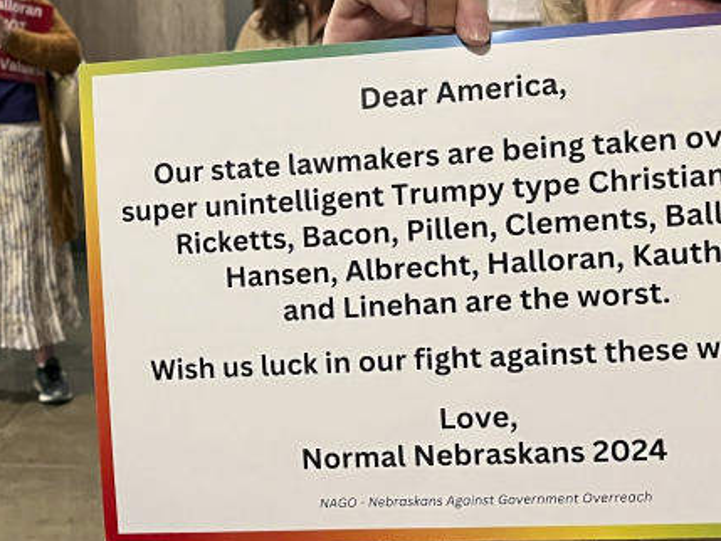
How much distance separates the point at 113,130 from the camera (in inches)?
28.0

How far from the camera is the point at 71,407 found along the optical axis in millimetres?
3598

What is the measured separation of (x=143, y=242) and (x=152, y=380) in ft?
0.30

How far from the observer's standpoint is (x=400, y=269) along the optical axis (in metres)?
0.72

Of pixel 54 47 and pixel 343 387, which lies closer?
pixel 343 387

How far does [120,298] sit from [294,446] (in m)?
0.15

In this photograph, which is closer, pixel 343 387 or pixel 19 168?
pixel 343 387

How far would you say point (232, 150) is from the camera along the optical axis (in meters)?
0.71

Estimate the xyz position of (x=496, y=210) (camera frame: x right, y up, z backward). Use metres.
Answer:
(0.09, 0.04, -0.72)

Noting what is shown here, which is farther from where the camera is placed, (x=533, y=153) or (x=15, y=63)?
(x=15, y=63)

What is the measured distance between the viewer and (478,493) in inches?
28.2

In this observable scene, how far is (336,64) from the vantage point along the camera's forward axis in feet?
2.32

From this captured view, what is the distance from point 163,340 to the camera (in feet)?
2.36

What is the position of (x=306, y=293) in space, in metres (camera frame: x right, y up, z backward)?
(-0.04, -0.01, -0.72)

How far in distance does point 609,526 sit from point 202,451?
0.26 metres

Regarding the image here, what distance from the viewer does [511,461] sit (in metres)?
0.72

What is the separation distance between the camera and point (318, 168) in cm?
72

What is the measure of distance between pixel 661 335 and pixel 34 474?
264 centimetres

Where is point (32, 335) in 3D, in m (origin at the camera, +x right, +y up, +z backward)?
(-1.08, -0.21, -3.51)

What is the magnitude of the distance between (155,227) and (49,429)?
2.85 m

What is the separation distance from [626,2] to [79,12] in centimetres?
523
